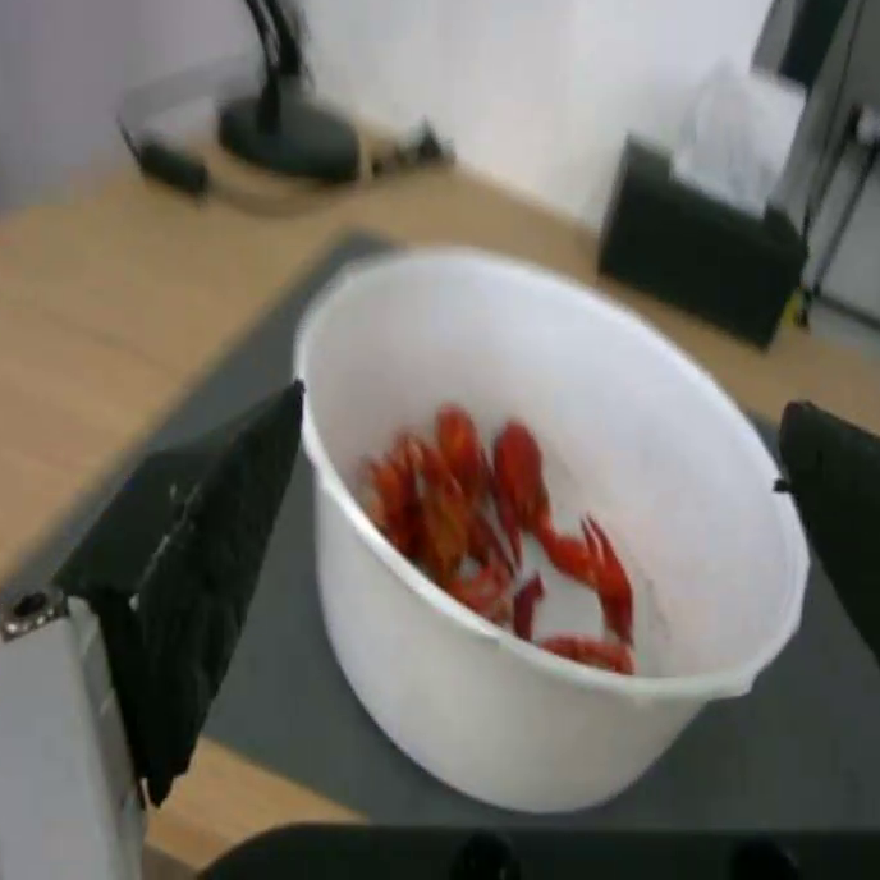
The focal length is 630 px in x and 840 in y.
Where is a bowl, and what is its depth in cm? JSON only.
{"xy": [480, 688], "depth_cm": 21.1}
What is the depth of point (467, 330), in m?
0.355
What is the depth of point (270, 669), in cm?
26.5
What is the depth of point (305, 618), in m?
0.287
